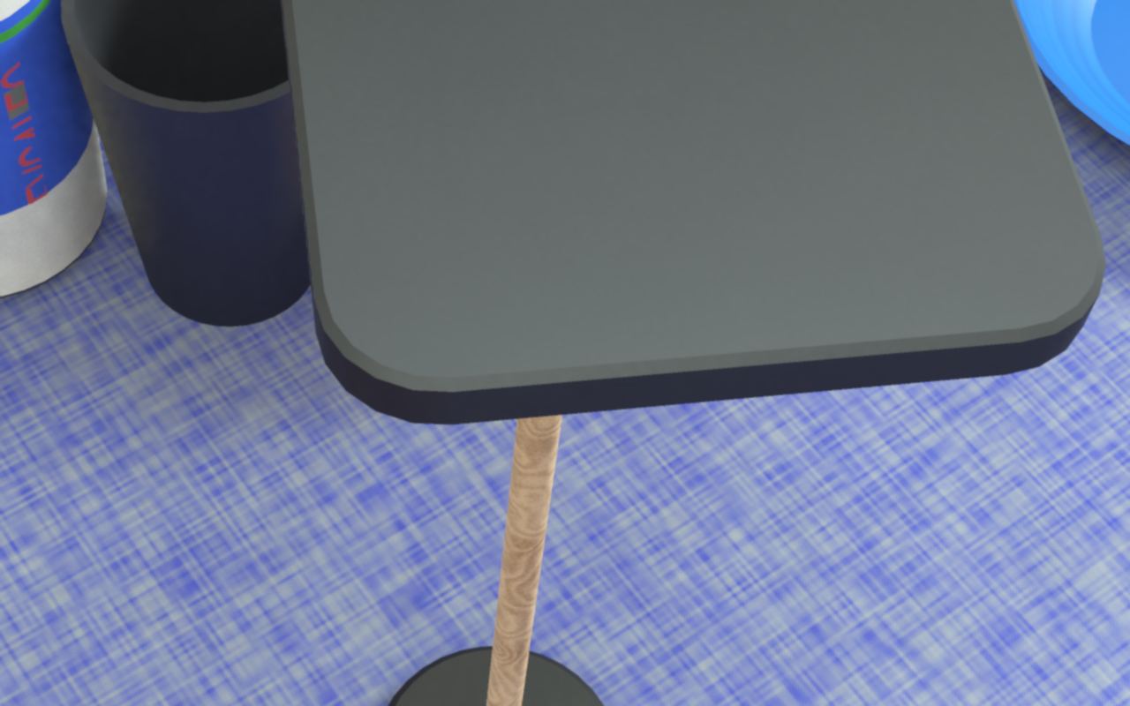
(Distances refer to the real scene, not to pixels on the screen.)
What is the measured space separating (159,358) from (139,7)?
0.091m

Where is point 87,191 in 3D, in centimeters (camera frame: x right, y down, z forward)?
(-12.4, -4.2, 53.5)

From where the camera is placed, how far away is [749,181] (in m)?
0.214

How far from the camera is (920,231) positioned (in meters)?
0.212

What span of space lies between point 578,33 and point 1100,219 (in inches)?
15.41

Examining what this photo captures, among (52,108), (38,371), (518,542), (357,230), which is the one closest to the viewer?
(357,230)

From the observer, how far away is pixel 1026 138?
0.721ft

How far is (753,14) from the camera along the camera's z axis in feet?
0.745

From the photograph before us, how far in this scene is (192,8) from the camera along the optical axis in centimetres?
51.2

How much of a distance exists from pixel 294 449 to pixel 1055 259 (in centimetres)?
33.5

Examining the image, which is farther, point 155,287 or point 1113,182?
point 1113,182

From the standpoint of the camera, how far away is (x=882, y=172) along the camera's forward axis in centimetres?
21.6

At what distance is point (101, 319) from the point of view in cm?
54.0

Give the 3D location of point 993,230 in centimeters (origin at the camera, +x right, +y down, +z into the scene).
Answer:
(4.4, -1.3, 21.3)

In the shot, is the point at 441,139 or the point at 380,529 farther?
the point at 380,529

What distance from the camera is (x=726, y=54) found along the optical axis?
8.80 inches

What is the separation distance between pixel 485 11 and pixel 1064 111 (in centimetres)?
41.4
